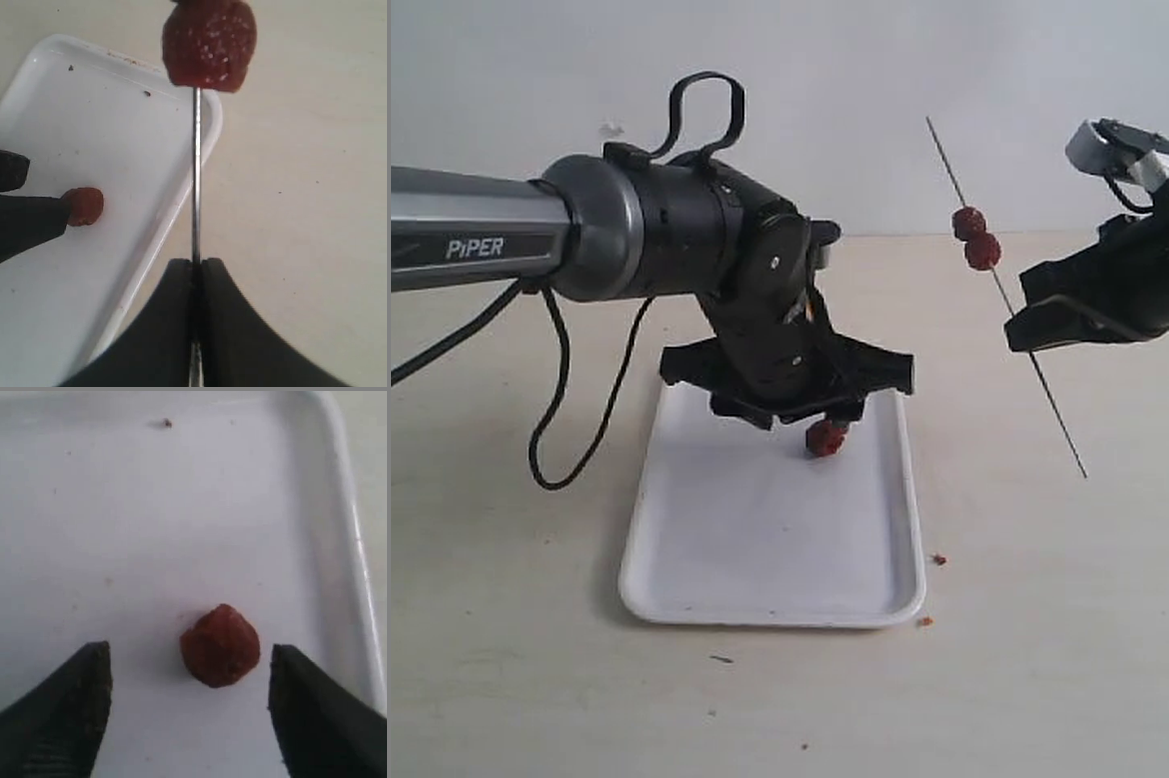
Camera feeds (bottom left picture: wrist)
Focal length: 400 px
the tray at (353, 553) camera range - 16.5 cm.
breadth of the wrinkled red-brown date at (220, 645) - 2.9 cm.
